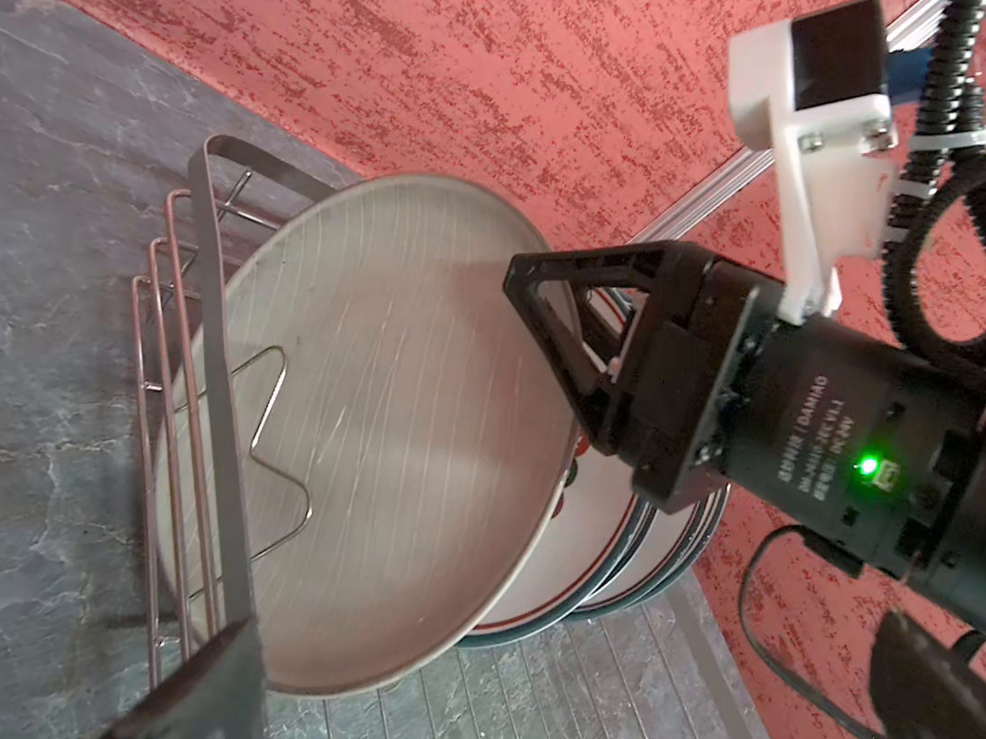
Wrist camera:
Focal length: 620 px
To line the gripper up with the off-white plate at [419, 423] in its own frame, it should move 5.9 cm to the left and 7.0 cm down.
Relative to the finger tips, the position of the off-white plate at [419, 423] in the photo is higher.
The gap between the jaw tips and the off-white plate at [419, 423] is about 17.4 cm.
